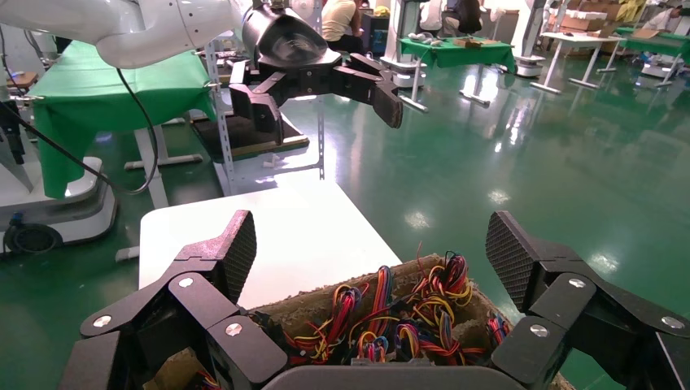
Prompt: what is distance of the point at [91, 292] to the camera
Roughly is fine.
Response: roughly 63in

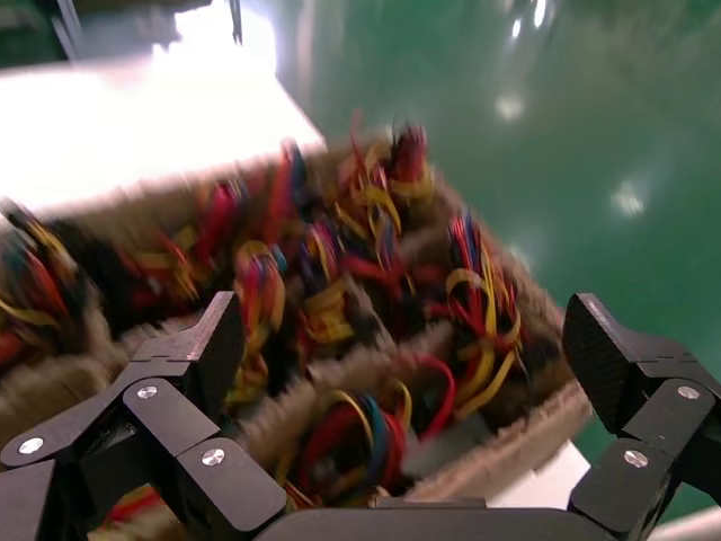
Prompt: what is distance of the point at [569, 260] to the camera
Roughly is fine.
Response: roughly 63in

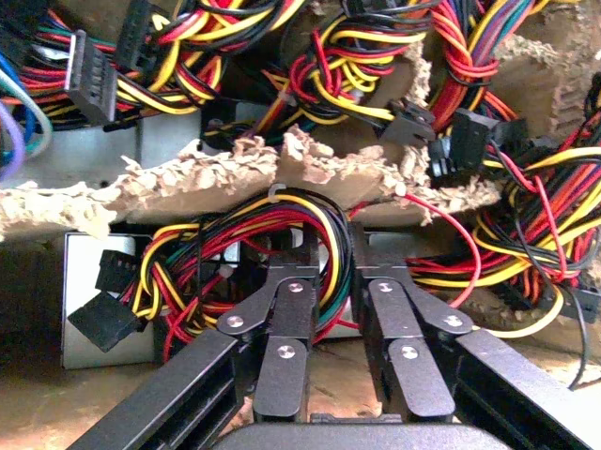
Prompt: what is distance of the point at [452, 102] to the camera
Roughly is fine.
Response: roughly 7in

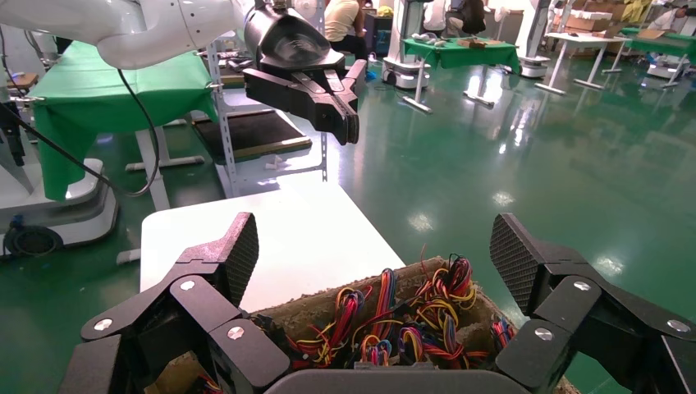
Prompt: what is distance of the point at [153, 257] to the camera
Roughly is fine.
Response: roughly 34in

